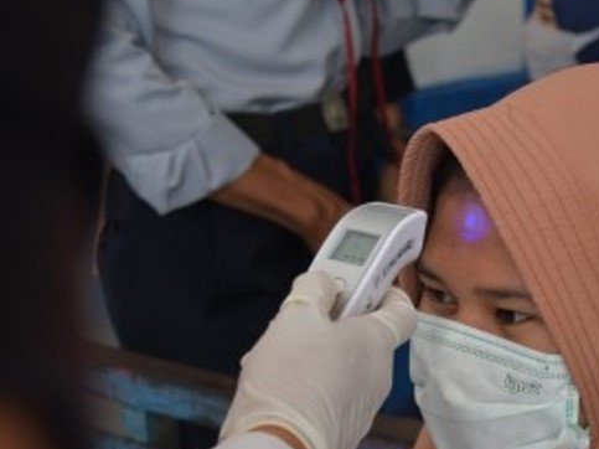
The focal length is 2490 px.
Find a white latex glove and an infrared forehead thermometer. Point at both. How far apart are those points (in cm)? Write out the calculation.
White latex glove: at (320, 371), depth: about 142.2 cm
Infrared forehead thermometer: at (370, 253), depth: about 149.0 cm
Offset across the image: about 7.3 cm
Depth offset = 149.0 - 142.2 = 6.8 cm
Distance = sqrt(offset across the image^2 + depth offset^2) = sqrt(7.3^2 + 6.8^2) = 10.0 cm
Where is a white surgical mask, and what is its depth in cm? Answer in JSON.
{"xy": [496, 406], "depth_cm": 152.9}
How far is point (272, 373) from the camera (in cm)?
140.9
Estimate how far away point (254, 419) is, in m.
1.37
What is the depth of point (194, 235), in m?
2.10
